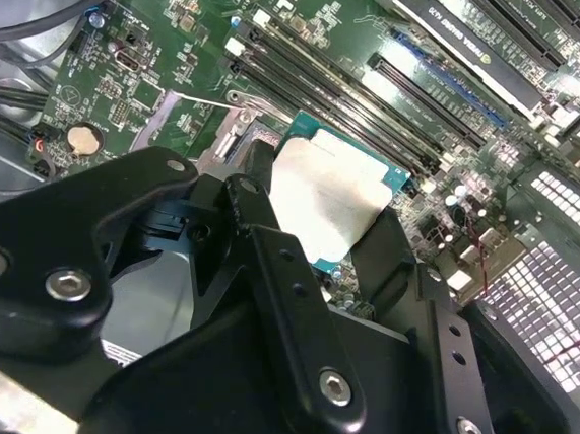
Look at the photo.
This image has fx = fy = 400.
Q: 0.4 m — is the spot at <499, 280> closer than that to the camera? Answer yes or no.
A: Yes
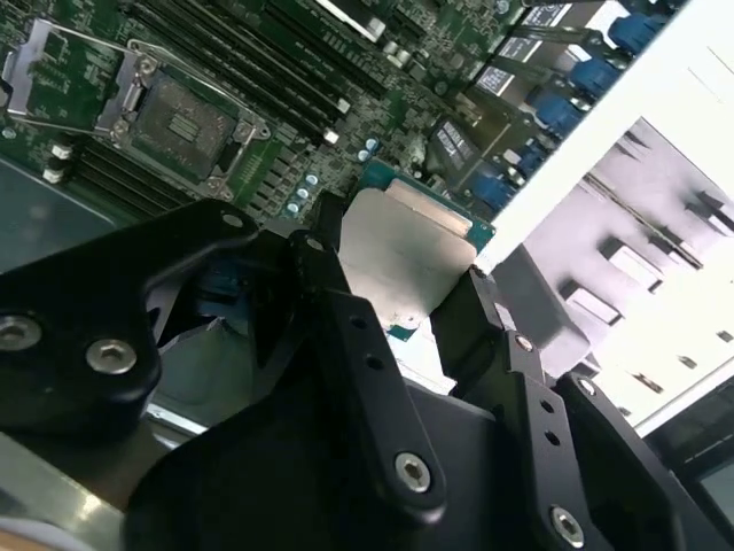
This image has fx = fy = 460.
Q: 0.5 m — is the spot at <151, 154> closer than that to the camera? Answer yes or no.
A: Yes
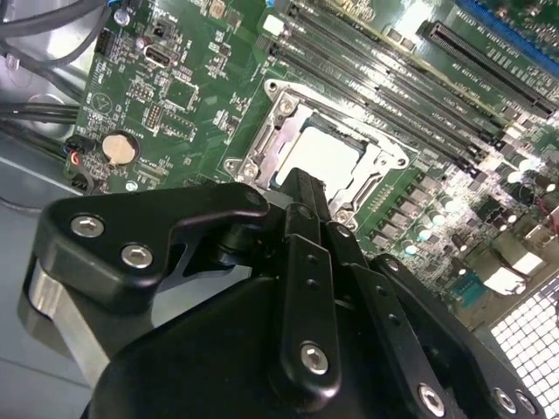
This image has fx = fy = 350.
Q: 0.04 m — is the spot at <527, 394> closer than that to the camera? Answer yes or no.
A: No
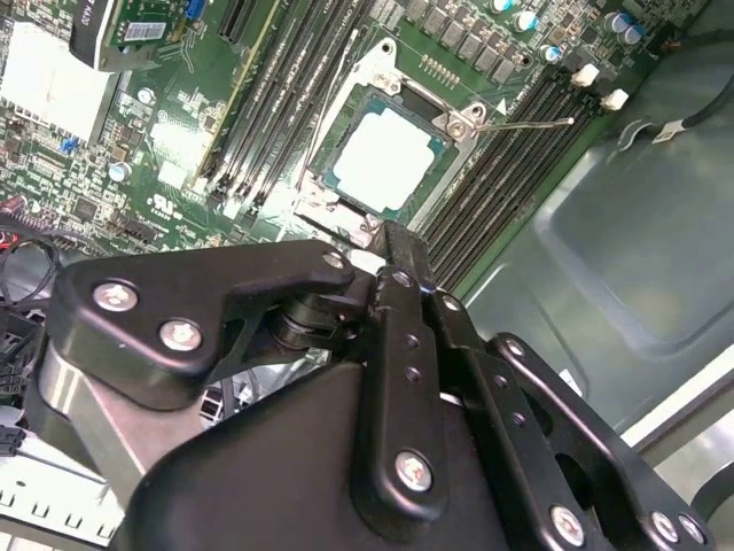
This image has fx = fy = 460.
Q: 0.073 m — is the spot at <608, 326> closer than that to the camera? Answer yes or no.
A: No
